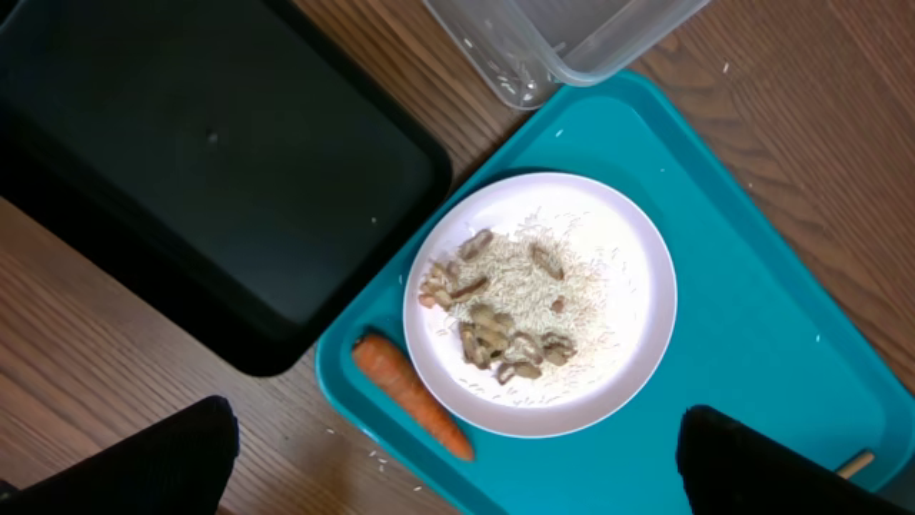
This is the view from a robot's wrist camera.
fingertips nearer the white bowl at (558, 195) or the teal tray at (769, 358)	white bowl
axial distance tip to the carrot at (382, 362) (cm)	17.5
the carrot left-right relation to gripper	left
